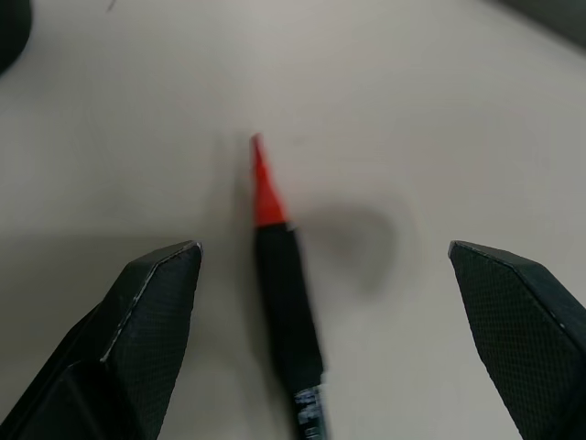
depth from camera for the spot at (x=404, y=285)
Answer in metres. Roughly is fine.
=> 0.11 m.
How far is the spot at (x=178, y=243) from where the picture was taken? Answer in metres. Roughly is fine.
=> 0.10 m.
distance from camera to the spot at (x=332, y=329)? Answer in metres. Roughly is fine.
=> 0.10 m.
How far apart are the spot at (x=404, y=285) and the spot at (x=181, y=293) in real space, point to point? Answer in metres. Roughly is fine.
=> 0.07 m.
Which would the camera see as farther away: the spot at (x=181, y=293) or the spot at (x=92, y=354)?
=> The spot at (x=181, y=293).
How far away does the spot at (x=128, y=421) sit from the point where this was shot? Answer in metres. Roughly is fine.
=> 0.06 m.
Need depth of the spot at (x=276, y=267) from the camera. Answer in metres. Roughly is fine.
=> 0.10 m.
